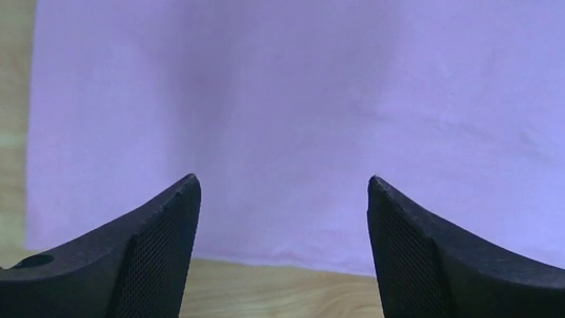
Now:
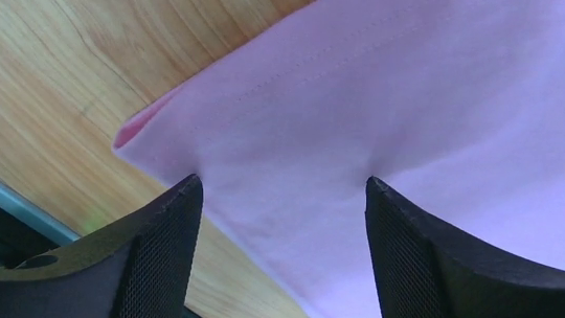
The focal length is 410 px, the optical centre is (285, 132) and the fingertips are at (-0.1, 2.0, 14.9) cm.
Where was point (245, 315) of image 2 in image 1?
[226, 297]
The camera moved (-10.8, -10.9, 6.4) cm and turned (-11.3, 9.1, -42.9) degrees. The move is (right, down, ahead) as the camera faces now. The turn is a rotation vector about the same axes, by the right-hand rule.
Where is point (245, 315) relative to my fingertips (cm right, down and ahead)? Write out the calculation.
In image 1: (226, 297)
Lens distortion: small
With the camera's turn undone = (226, 297) rotated by (11.3, -9.1, 42.9) degrees = (97, 115)
Shift in y = 115 - 315 = -200 px
Pixels from centre = 115 - 132 = -17 px
Depth = (focal length * move down - pixels from centre * move ahead) / shift = (410 * (-10.9) - (-17) * 6.4) / (-200) = (-4469 - (-108.8)) / (-200) = -4360.2 / (-200) = 21.8 cm
Right of the camera = (x - centre x) * depth / focal length = (245 - 285) * 21.8 / 410 = -2.1 cm
Down from the camera = (y - centre y) * depth / focal length = (315 - 132) * 21.8 / 410 = 9.7 cm
From the fingertips = (right, down, depth) - fingertips = (-2.1, 9.7, 21.8) - (-0.1, 2.0, 14.9) = (-2.0, 7.7, 6.9) cm
Between the fingers? no
